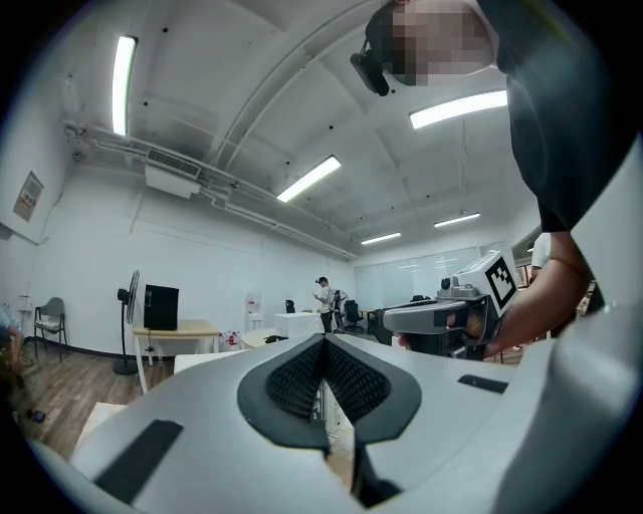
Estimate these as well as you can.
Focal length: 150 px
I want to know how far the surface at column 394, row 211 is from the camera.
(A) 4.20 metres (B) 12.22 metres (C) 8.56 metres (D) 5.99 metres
(A)
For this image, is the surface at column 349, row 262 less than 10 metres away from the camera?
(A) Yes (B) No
(A)
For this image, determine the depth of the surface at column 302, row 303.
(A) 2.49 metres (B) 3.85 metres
(B)
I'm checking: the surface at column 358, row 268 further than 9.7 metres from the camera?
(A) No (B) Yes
(A)
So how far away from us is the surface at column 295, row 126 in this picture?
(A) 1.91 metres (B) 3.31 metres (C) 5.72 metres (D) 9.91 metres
(A)
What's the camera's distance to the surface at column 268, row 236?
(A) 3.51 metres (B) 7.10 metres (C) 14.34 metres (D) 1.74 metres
(A)
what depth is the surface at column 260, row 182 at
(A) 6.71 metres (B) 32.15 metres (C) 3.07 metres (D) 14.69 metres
(C)
